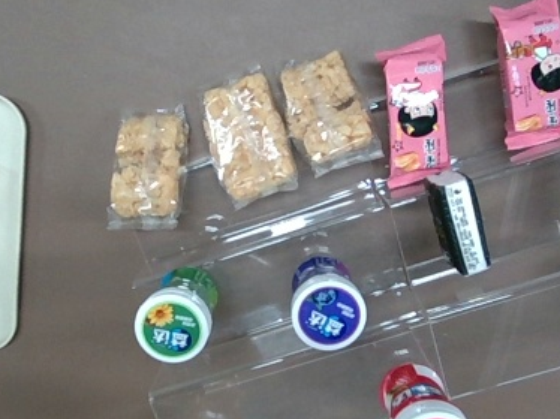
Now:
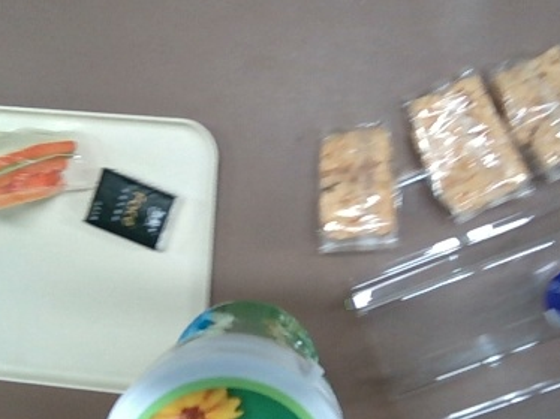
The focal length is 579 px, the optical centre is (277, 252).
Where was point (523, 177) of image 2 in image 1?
[291, 171]
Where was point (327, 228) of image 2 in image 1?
[115, 206]
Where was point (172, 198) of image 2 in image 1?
out of view
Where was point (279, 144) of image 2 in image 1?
[86, 122]
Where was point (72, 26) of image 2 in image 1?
out of view
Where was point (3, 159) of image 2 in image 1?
out of view
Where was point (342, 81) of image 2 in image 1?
[145, 67]
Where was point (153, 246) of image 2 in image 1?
out of view
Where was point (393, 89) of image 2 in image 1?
[191, 78]
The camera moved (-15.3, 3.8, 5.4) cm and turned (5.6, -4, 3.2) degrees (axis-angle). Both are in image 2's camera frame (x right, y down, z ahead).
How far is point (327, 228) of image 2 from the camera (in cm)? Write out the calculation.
In image 1: (115, 206)
Lens distortion: small
With the camera's turn undone = (115, 206) rotated by (-5.6, 4, -3.2) degrees = (157, 271)
Shift in x = 157 - 327 = -170 px
Pixels from centre = 157 - 277 = -120 px
Depth = (focal length * move right - pixels from centre * move ahead) / shift = (579 * (-15.3) - (-120) * 5.4) / (-170) = (-8858.7 - (-648)) / (-170) = -8210.7 / (-170) = 48.3 cm
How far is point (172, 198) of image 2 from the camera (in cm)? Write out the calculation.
In image 1: out of view, so can't triangulate
Depth ~ 51.3 cm
